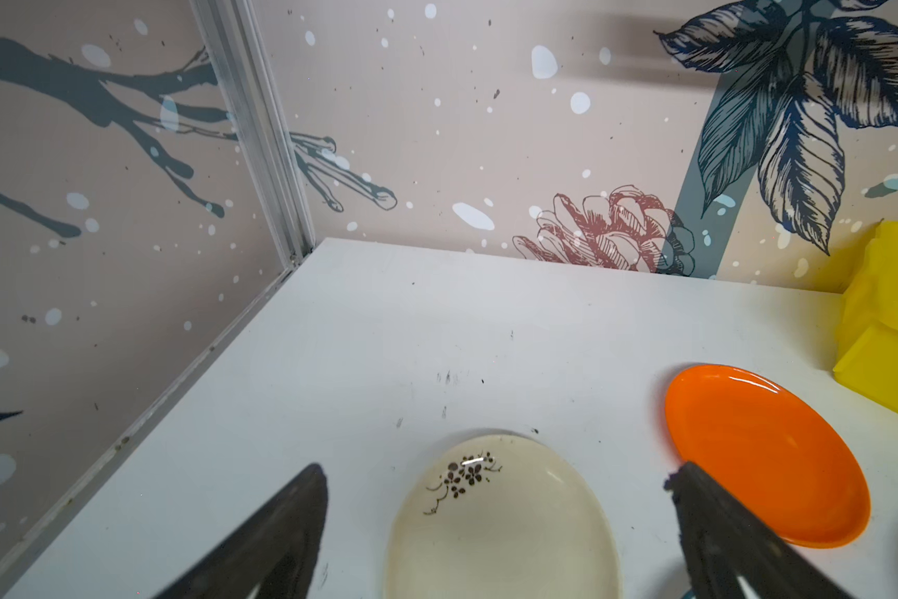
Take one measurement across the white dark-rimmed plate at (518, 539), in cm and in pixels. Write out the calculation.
Actual size ≈ 14.8 cm
Opposite edges: (396, 516), (604, 516)
Size in the image = 604 - 396 = 208 px
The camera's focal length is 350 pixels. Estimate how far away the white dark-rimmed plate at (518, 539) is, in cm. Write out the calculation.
Distance = focal length · actual size / size in the image = 350 · 14.8 / 208 = 24.9 cm
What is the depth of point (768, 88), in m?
0.398
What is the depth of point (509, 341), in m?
0.392
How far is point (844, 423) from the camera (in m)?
0.341
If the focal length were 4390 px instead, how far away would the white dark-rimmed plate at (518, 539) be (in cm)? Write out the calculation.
Distance = focal length · actual size / size in the image = 4390 · 14.8 / 208 = 312.4 cm
